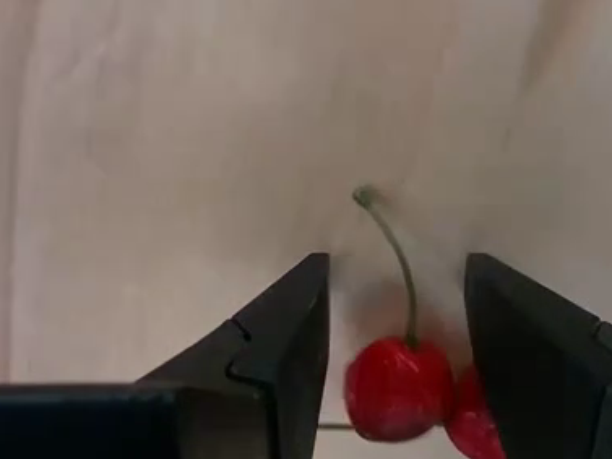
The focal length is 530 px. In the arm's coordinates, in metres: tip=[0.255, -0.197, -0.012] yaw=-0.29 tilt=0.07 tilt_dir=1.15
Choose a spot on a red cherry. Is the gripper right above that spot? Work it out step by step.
Red cherry: at (396, 373)
Going straight down, the gripper lands at: (405, 272)
Offset right in the image ~ -0.002 m
Offset up in the image ~ -0.014 m
Image right, in the arm's axes = (cos(yaw), sin(yaw)) = (cos(-0.29), sin(-0.29)) = (0.958, -0.286)
Image up, in the arm's axes = (-sin(yaw), cos(yaw)) = (0.286, 0.958)
Move = offset right * image right + offset up * image up = -0.002 * (0.958, -0.286) + (-0.014) * (0.286, 0.958) = (-0.006, -0.013) m
New position = tip + move = (0.255, -0.197) + (-0.006, -0.013) = (0.249, -0.210) m
Length of the move = sqrt((-0.006)**2 + (-0.013)**2) = 0.014 m
Lined up (within 0.02 m)? 0.014 < 0.02, so yes
